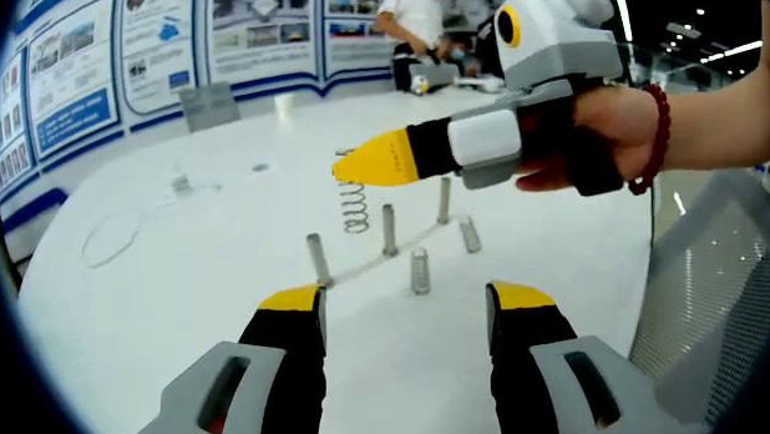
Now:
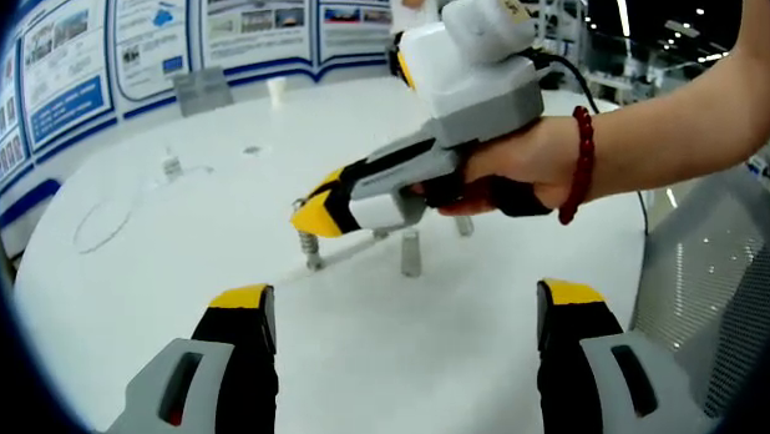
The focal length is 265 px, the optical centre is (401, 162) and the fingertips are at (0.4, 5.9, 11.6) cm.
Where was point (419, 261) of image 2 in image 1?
[427, 279]
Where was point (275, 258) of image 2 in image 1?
[285, 277]
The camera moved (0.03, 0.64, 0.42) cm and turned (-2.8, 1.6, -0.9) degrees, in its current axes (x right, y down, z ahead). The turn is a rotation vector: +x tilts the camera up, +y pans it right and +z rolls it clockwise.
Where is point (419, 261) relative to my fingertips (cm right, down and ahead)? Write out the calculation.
In image 1: (427, 279)
Lens distortion: small
Without the rotation = (427, 279) rotated by (2.8, -1.6, 0.9) degrees = (417, 264)
Shift in y = 264 - 261 = 3 px, too small to triangulate
Depth ≈ 22.7 cm
Right of the camera ≈ 1.6 cm
Down from the camera ≈ 8.9 cm
From the fingertips = (right, down, depth) - fingertips = (1.6, 8.9, 22.7) - (0.4, 5.9, 11.6) = (1.2, 3.0, 11.1) cm
Would closing now pinch that exact spot? no
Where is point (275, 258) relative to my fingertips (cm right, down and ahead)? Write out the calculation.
In image 1: (285, 277)
Lens distortion: too large to triangulate
Depth ≈ 22.5 cm
Right of the camera ≈ -12.2 cm
Down from the camera ≈ 9.4 cm
From the fingertips = (right, down, depth) - fingertips = (-12.2, 9.4, 22.5) - (0.4, 5.9, 11.6) = (-12.6, 3.5, 10.9) cm
Would closing now pinch that exact spot? no
